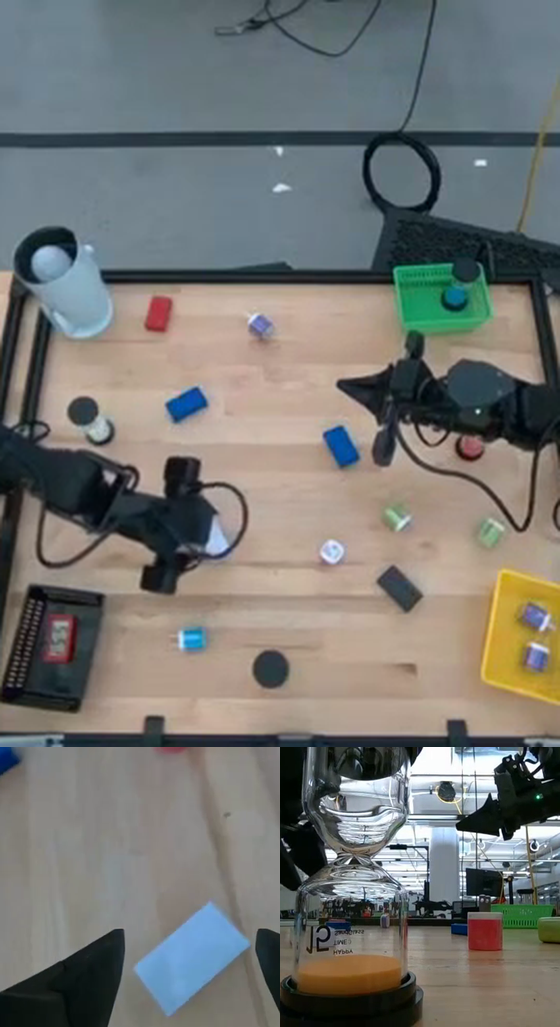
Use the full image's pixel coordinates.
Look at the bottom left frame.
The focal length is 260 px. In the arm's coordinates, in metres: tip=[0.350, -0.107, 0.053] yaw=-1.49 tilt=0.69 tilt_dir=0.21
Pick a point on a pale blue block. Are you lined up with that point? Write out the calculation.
Pale blue block: at (192, 956)
Going straight down, the gripper lands at: (190, 948)
Offset right in the image ~ 0.001 m
Offset up in the image ~ -0.005 m
Image right, in the arm's axes = (cos(yaw), sin(yaw)) = (cos(-1.49), sin(-1.49)) = (0.081, -0.997)
Image up, in the arm's axes = (-sin(yaw), cos(yaw)) = (0.997, 0.081)
Move = offset right * image right + offset up * image up = 0.001 * (0.081, -0.997) + (-0.005) * (0.997, 0.081) = (-0.005, -0.001) m
Goal = tip + move = (0.350, -0.107) + (-0.005, -0.001) = (0.345, -0.108) m
Length of the move = sqrt((-0.005)**2 + (-0.001)**2) = 0.005 m
Lined up (within 0.02 m)? 0.005 < 0.02, so yes
